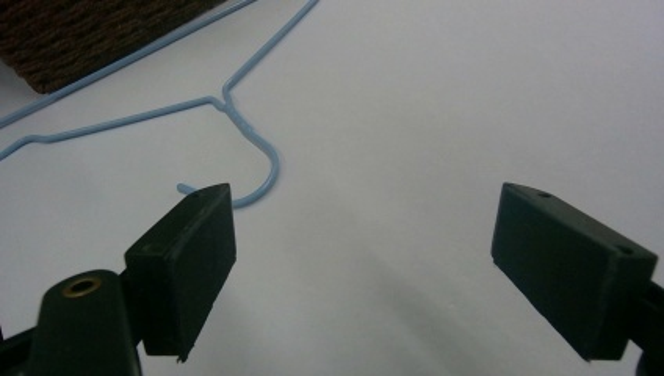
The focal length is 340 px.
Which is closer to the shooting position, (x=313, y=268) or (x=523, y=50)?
(x=313, y=268)

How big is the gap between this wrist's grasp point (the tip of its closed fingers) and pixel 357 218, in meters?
0.065

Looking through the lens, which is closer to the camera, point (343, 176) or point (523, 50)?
point (343, 176)

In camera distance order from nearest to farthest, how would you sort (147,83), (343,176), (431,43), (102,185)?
(343,176) → (102,185) → (431,43) → (147,83)

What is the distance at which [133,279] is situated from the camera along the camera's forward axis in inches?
2.53

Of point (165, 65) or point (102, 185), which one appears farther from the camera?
point (165, 65)

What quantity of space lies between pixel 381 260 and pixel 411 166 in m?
0.057

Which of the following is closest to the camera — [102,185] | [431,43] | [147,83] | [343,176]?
[343,176]

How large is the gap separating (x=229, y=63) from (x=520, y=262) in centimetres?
25.0

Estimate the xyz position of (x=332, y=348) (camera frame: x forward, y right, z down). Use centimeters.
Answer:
(14.5, 0.1, 6.8)

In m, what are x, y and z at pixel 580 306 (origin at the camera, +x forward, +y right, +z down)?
(0.070, 0.052, 0.025)

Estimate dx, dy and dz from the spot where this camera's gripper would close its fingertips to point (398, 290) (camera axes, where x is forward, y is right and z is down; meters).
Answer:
(0.042, 0.022, 0.038)

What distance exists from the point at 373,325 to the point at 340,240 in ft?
0.142

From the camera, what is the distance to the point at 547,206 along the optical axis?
81 mm

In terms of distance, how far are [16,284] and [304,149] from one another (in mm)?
176

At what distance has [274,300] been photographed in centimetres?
16.0

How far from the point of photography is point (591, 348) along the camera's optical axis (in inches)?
2.71

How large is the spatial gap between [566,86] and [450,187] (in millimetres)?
103

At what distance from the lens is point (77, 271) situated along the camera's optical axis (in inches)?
7.27

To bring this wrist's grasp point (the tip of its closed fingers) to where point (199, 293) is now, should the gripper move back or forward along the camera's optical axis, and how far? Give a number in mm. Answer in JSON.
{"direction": "back", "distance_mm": 36}

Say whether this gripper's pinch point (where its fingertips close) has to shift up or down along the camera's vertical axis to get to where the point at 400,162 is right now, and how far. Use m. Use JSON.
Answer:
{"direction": "up", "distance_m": 0.023}

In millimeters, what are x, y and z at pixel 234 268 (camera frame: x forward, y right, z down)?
(172, -49, 40)

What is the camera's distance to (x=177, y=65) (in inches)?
10.86

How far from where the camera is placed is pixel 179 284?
0.066m

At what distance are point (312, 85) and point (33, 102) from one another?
0.735 ft

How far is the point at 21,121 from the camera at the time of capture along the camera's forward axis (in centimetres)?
26.5

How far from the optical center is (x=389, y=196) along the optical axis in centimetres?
18.1
